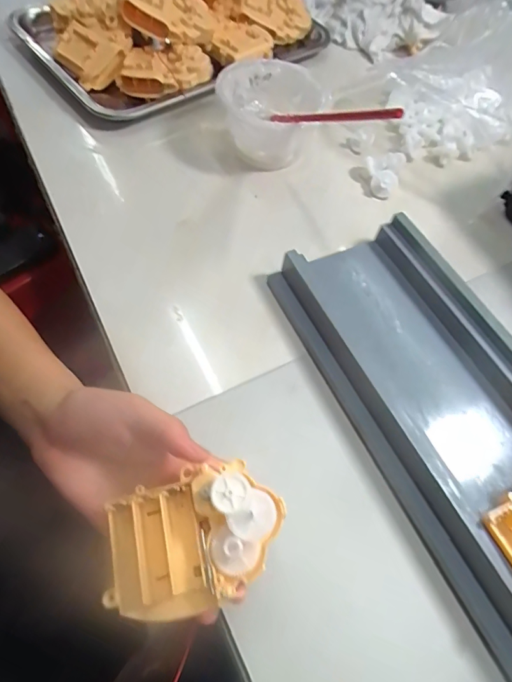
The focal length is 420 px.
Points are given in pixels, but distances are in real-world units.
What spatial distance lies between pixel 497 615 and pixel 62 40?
662mm

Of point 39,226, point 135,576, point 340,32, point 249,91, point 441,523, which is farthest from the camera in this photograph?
point 39,226

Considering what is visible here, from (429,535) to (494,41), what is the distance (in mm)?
507

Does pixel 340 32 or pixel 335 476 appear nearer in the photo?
pixel 335 476

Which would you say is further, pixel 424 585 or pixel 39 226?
pixel 39 226

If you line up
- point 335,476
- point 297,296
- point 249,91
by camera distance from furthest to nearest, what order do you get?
1. point 249,91
2. point 297,296
3. point 335,476

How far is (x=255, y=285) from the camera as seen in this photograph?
1.255 ft

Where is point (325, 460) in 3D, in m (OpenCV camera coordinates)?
(0.051, 0.089, 0.311)

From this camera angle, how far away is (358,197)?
450mm

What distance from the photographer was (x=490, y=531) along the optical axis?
25.4 centimetres

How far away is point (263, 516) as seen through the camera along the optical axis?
0.772 feet

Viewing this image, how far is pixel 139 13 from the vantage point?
0.457 m

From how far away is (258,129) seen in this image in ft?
1.308

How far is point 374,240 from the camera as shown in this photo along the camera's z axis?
1.322 feet

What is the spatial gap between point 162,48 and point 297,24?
20.6 centimetres

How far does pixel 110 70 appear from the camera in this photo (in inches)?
18.68

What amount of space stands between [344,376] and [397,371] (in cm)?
10.6

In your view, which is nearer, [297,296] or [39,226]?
[297,296]

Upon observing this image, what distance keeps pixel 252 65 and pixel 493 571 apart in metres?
0.496

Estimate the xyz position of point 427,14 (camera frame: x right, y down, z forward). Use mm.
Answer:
(235, -447, 575)

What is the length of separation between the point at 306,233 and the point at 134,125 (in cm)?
23.1

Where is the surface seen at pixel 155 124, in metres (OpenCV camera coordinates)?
(-0.110, -0.237, 0.460)

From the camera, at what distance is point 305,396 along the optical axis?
1.086 ft
